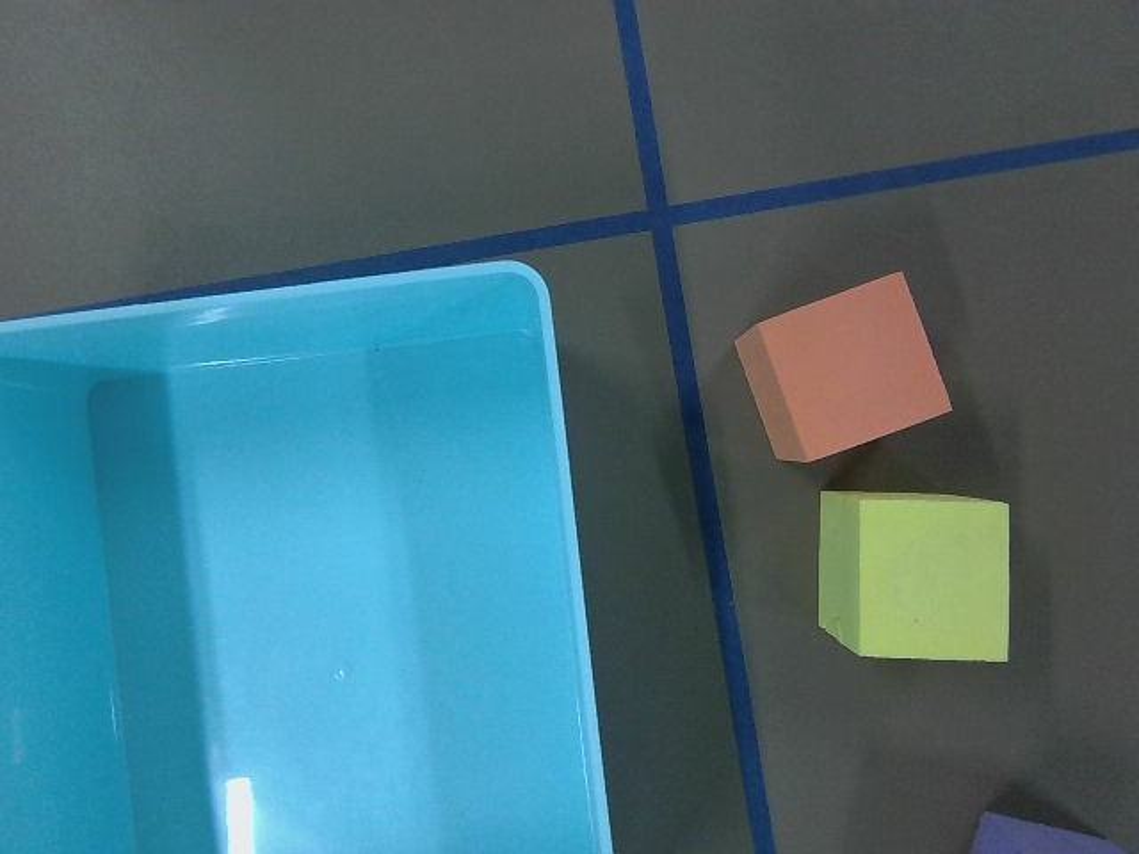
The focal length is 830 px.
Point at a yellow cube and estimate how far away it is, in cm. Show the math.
Position in the image: (917, 573)
Endpoints: (817, 574), (1009, 579)
Size in the image = √((1009 - 817)² + (579 - 574)²) = 192 px
True size ≈ 8.1 cm
Distance from the camera = focal length · true size / size in the image = 830 · 8.1 / 192 = 35.0 cm
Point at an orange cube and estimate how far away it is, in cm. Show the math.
Position in the image: (844, 363)
Endpoints: (757, 403), (927, 339)
Size in the image = √((927 - 757)² + (403 - 339)²) = 182 px
True size ≈ 7.5 cm
Distance from the camera = focal length · true size / size in the image = 830 · 7.5 / 182 = 34.2 cm
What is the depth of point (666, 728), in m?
0.391
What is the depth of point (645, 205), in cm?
39.3
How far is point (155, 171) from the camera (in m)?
0.398
